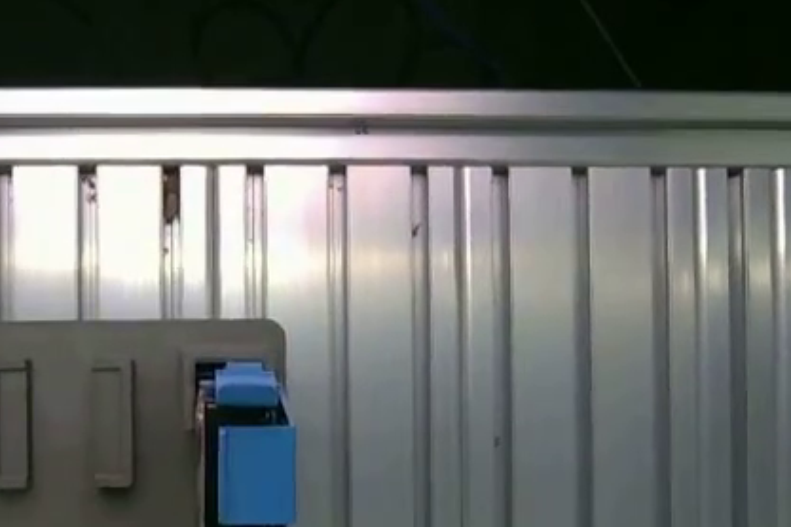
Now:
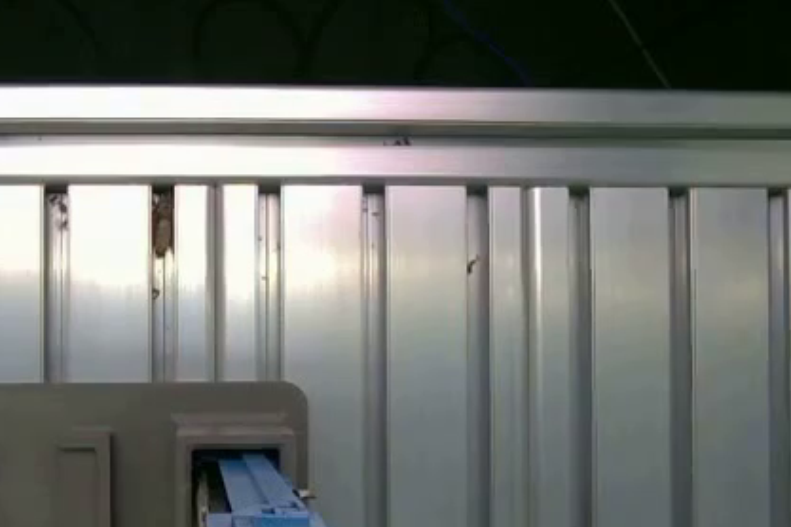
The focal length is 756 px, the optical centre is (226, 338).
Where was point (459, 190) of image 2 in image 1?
[405, 169]
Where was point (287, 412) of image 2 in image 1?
[269, 342]
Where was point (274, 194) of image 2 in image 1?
[258, 173]
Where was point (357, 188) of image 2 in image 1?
[324, 168]
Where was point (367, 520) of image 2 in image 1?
[332, 429]
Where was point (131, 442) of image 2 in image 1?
[148, 365]
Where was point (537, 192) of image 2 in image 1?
[467, 171]
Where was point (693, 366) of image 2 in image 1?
[591, 309]
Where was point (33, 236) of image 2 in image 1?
[70, 206]
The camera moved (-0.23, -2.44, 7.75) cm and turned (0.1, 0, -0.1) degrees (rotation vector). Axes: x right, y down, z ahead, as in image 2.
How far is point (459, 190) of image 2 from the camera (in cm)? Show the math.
Same point in image 1: (405, 169)
Lens distortion: small
With the camera's turn undone = (405, 169) rotated by (-0.1, 0, 0.1) degrees = (405, 171)
Parallax in x = 405 - 459 = -54 px
Pixels from centre = 405 - 226 = 179 px
Depth = (focal length × move right - pixels from centre × move ahead) / parallax = (756 × (-0.23) - 179 × 7.75) / (-54) = (-173.88 - 1387.25) / (-54) = -1561.13 / (-54) = 28.9 cm
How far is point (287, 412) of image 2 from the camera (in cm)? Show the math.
Same point in image 1: (269, 342)
Lens distortion: small
With the camera's turn undone = (269, 342) rotated by (-0.1, 0, 0.1) degrees = (269, 343)
Parallax in y = 343 - 412 = -69 px
Pixels from centre = 343 - 338 = 5 px
Depth = (focal length × move down - pixels from centre × move ahead) / parallax = (756 × (-2.44) - 5 × 7.75) / (-69) = (-1844.64 - 38.75) / (-69) = -1883.39 / (-69) = 27.3 cm
